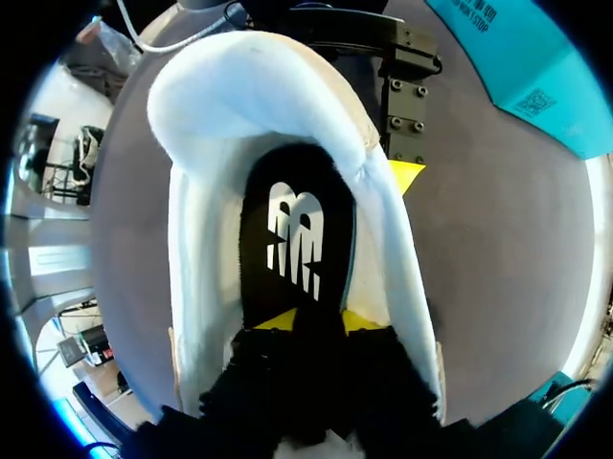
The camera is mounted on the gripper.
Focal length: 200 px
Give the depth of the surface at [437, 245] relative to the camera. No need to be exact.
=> 13 centimeters or so.
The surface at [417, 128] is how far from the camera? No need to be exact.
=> Depth: 8 centimeters.
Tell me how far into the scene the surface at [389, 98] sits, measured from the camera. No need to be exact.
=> 8 centimeters or so.
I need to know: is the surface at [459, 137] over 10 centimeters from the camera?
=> yes
